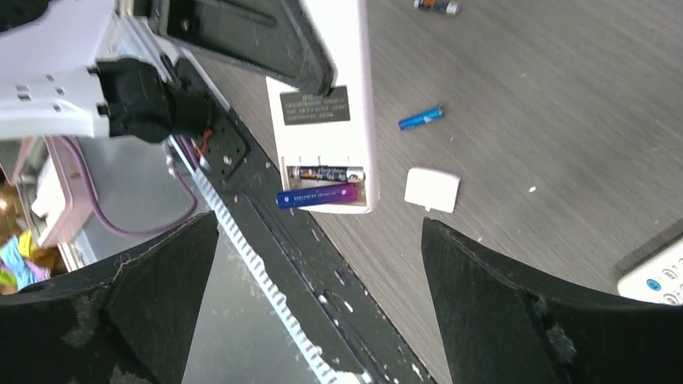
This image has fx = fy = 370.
<question>From the jaws, how far left or right is the white remote at (651,284)? Use cm. Format: JSON Use signs: + is left.</question>
<answer>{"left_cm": -22.7}</answer>
<question>From the tips of the fingers, how far is it to the dark battery at (346,175)? Use cm. Format: JSON</question>
<answer>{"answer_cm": 4.7}</answer>
<question>Give the horizontal offset in the image from the fingertips to the blue battery at (431,115). Use cm. Format: JSON Count left as positive.</question>
<answer>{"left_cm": -10.2}</answer>
<question>What's the distance from my viewpoint to the blue battery at (431,115)? Use cm. Format: JSON</question>
<answer>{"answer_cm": 34.1}</answer>
<question>Along the approach axis only, how far from the fingertips to the white remote at (651,284)? Use cm. Format: JSON</question>
<answer>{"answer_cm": 2.3}</answer>
